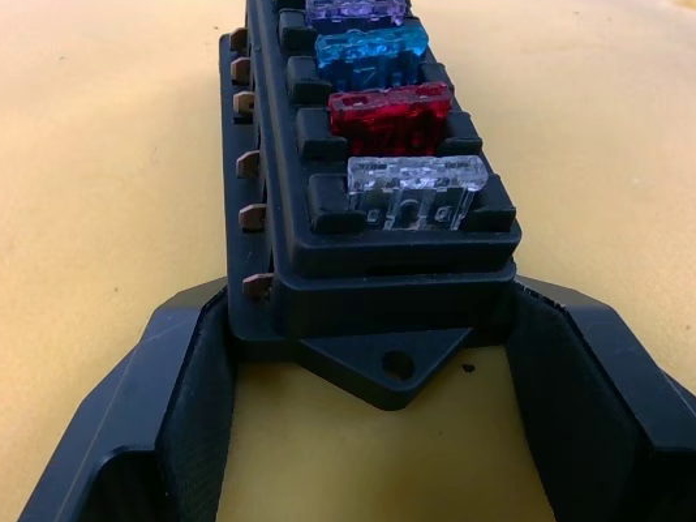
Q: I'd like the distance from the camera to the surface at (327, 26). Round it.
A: Close to 4 inches.
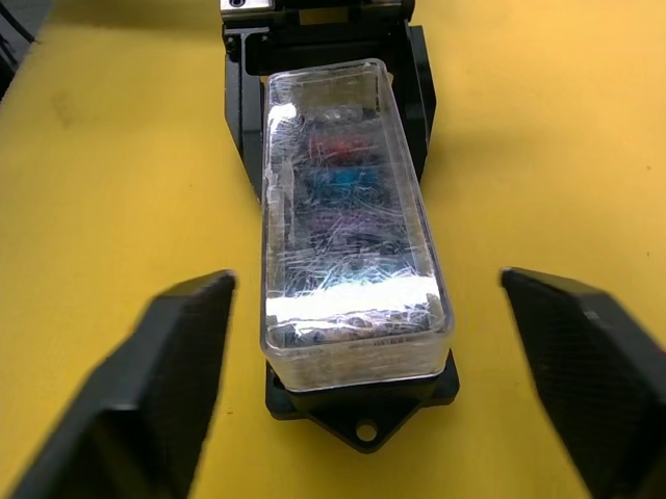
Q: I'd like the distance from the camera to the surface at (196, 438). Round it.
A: Close to 3 inches.
